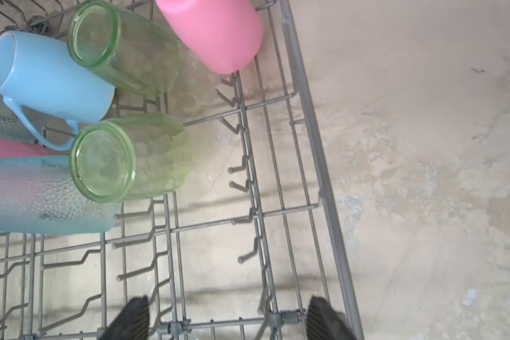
1. Moving left or right — which one takes the gripper away from the green cup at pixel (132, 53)?
Right
2. Straight-line distance from the fingertips of the gripper to the yellow-green dimpled plastic tumbler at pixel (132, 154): greater than 8 centimetres? Yes or no?
Yes
3. In the image, should the green cup move up or down to reach the yellow-green dimpled plastic tumbler?
Down
